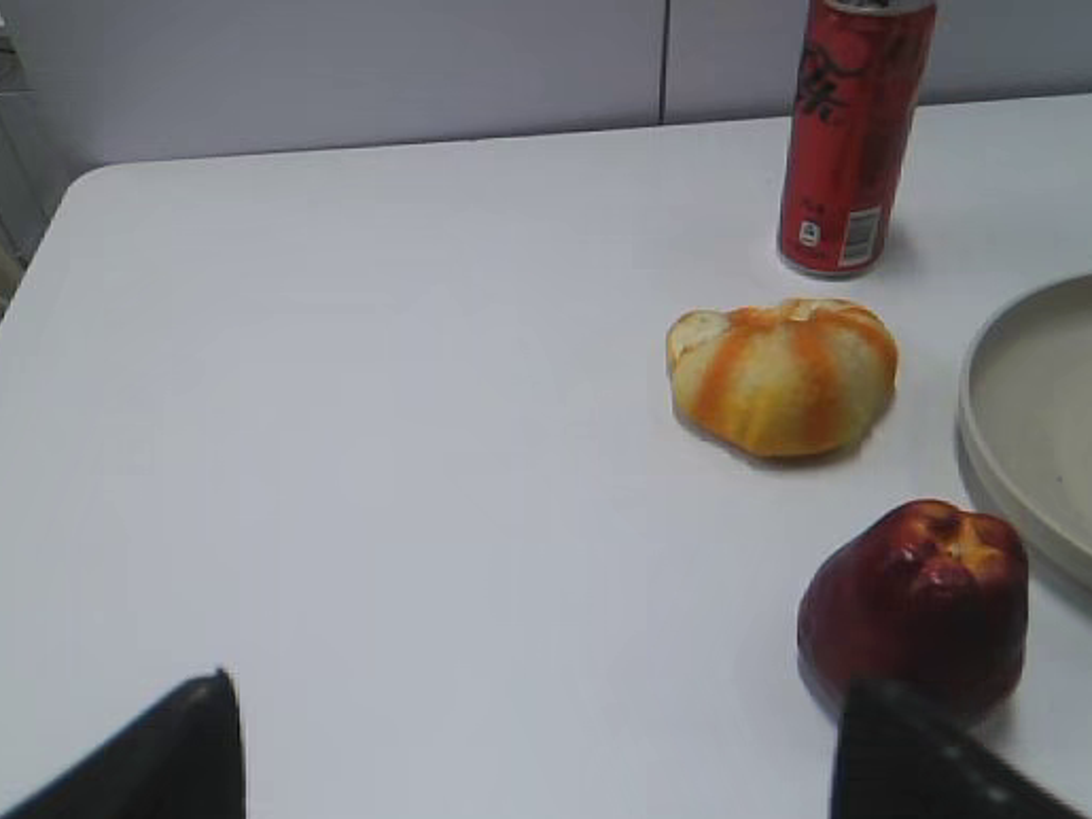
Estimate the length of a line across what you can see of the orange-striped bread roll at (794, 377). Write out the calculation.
Real size ~ 9.4 cm
Edges: (673, 377), (893, 377)
Size in pixels = 893 - 673 = 220 px
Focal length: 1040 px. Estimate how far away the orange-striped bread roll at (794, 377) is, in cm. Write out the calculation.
Depth = focal length * real size / size in pixels = 1040 * 9.4 / 220 = 44.4 cm
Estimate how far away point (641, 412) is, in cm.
48.4
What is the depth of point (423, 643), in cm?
40.1
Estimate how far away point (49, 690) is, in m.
0.40
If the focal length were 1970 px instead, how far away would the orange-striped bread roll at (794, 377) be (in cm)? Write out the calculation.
Depth = focal length * real size / size in pixels = 1970 * 9.4 / 220 = 84.2 cm
